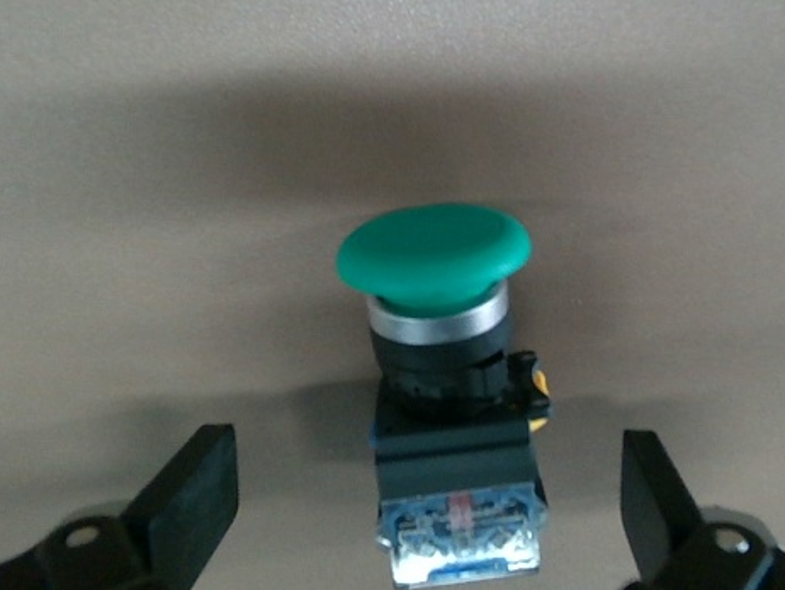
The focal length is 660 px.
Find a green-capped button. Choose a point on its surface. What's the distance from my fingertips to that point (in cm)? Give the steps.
Where the fingertips would meet: at (435, 446), depth ≈ 16.4 cm
Green-capped button: at (434, 259), depth ≈ 12.9 cm
Forward = object depth - fingertip depth = 12.9 - 16.4 = -3.5 cm
Right of the fingertips ≈ 0.2 cm
Down from the fingertips ≈ -4.9 cm
Distance = √(forward² + right² + down²) = √((-3.5)² + 0.2² + (-4.9)²) = 6.0 cm
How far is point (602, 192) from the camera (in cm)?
15.0
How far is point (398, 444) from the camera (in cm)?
13.4
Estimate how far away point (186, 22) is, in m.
0.135
